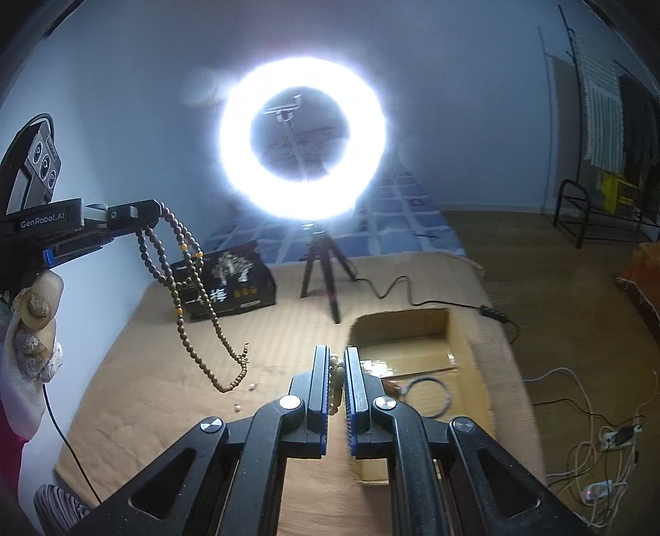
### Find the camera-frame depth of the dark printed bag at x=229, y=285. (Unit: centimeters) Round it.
54 centimeters

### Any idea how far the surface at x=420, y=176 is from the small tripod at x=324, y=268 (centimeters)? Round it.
140 centimeters

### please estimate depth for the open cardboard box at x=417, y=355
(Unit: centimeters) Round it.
39 centimeters

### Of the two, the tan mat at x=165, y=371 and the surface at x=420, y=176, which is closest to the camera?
the tan mat at x=165, y=371

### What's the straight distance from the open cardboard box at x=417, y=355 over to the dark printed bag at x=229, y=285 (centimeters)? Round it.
41 centimeters

